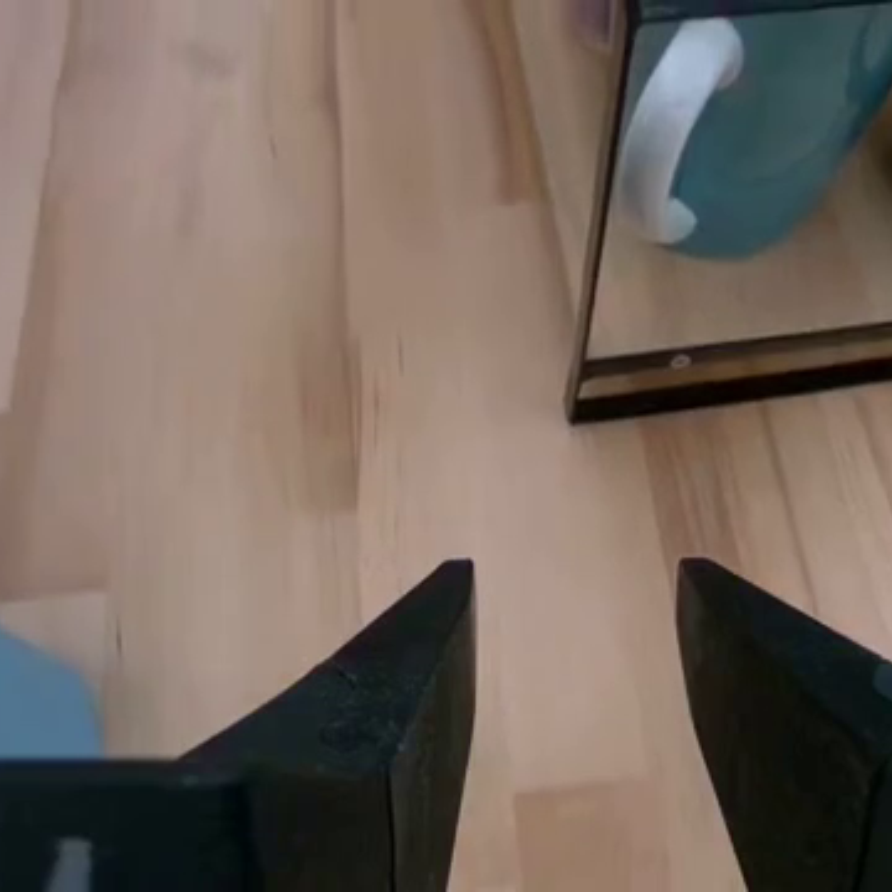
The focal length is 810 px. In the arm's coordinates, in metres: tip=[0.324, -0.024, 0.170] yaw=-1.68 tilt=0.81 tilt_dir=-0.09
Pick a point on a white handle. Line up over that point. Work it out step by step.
White handle: at (699, 65)
Going straight down, the gripper lands at: (554, 742)
Error right in the image ≈ 0.035 m
Error up in the image ≈ 0.142 m
Image right, in the arm's axes = (cos(yaw), sin(yaw)) = (cos(-1.68), sin(-1.68)) = (-0.109, -0.994)
Image up, in the arm's axes = (-sin(yaw), cos(yaw)) = (0.994, -0.109)
Move = error right × image right + error up × image up = 0.035 × (-0.109, -0.994) + 0.142 × (0.994, -0.109) = (0.137, -0.050) m
New position = tip + move = (0.324, -0.024) + (0.137, -0.050) = (0.461, -0.074) m
Distance to move = √(0.137² + (-0.050)²) = 0.146 m
Lined up to begin with (within 0.02 m)? 0.146 ≥ 0.02, so no
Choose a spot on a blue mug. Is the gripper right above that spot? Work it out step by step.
Blue mug: at (759, 87)
Going straight down, the gripper lands at: (554, 742)
Error right in the image ≈ 0.056 m
Error up in the image ≈ 0.156 m
Image right, in the arm's axes = (cos(yaw), sin(yaw)) = (cos(-1.68), sin(-1.68)) = (-0.109, -0.994)
Image up, in the arm's axes = (-sin(yaw), cos(yaw)) = (0.994, -0.109)
Move = error right × image right + error up × image up = 0.056 × (-0.109, -0.994) + 0.156 × (0.994, -0.109) = (0.149, -0.073) m
New position = tip + move = (0.324, -0.024) + (0.149, -0.073) = (0.473, -0.097) m
Distance to move = √(0.149² + (-0.073)²) = 0.166 m
Lined up (within 0.02 m)? 0.166 ≥ 0.02, so no
